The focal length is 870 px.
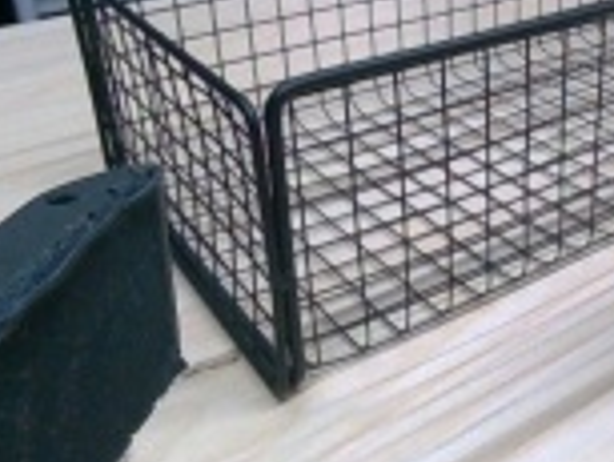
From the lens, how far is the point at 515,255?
263mm

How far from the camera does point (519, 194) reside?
0.962 feet

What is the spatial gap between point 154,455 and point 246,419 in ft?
0.071

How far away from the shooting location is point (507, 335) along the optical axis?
235 millimetres

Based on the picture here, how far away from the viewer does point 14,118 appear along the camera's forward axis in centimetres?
40.0

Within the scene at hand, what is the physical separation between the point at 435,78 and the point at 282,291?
0.205 meters

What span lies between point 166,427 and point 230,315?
0.126 ft

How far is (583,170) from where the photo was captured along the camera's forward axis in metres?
0.299

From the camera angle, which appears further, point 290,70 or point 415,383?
point 290,70

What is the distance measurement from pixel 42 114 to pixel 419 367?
23.7 centimetres

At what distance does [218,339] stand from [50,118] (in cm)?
18.7

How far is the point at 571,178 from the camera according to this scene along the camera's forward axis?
0.298 m

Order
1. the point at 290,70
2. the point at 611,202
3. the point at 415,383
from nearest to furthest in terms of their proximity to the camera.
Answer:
the point at 415,383
the point at 611,202
the point at 290,70

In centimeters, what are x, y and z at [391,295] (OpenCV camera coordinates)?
(2.5, 1.8, 25.4)

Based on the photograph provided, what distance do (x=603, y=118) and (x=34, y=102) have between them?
9.80 inches

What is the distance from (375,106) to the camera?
1.219 ft

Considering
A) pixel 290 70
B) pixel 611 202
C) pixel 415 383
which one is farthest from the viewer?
pixel 290 70

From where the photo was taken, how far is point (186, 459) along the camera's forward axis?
215 mm

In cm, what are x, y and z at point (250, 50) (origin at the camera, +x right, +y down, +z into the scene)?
(-2.7, -9.2, 45.0)

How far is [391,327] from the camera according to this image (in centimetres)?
24.2

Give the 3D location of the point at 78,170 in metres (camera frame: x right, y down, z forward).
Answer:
(-0.083, -0.024, 0.350)

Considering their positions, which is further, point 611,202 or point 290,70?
point 290,70
